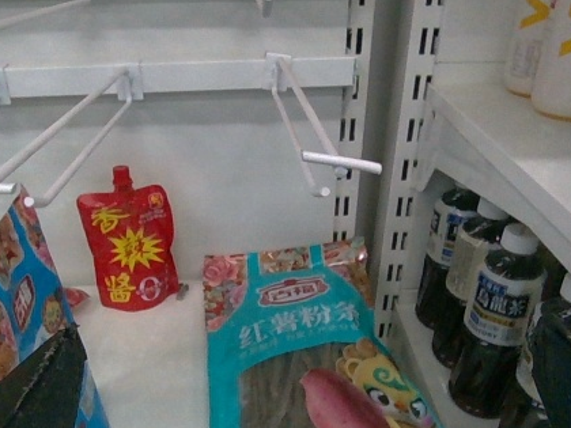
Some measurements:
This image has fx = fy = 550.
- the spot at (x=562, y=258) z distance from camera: 34.9 cm.
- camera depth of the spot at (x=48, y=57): 52.7 cm.
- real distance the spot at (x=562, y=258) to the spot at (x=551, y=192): 4.7 cm.
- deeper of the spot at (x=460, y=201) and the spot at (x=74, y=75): The spot at (x=460, y=201).
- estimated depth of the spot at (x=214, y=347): 55.1 cm.
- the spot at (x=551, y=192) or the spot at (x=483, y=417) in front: The spot at (x=551, y=192).
